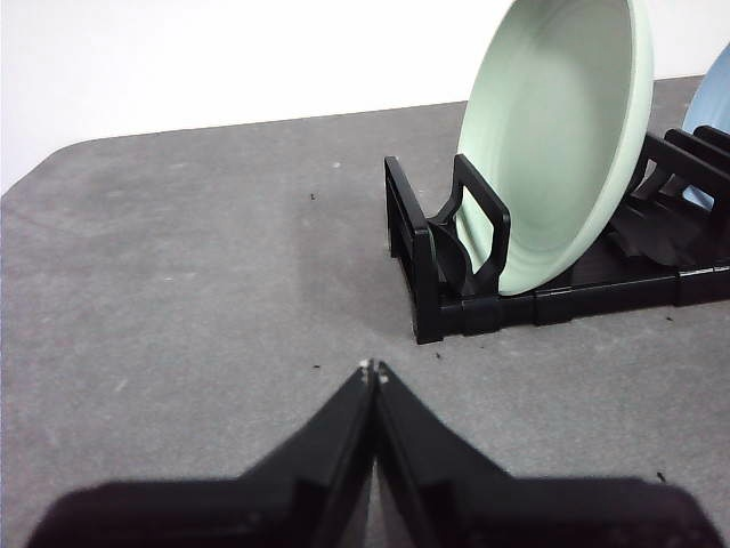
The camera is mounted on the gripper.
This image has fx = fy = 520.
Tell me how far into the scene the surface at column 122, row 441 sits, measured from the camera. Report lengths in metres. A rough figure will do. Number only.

0.27

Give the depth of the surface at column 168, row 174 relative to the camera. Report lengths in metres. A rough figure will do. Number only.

0.58

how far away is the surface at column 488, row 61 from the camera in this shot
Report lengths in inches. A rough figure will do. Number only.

15

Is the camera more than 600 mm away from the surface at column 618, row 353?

No.

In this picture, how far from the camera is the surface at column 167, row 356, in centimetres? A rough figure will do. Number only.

32

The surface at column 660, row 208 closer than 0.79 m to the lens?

Yes.

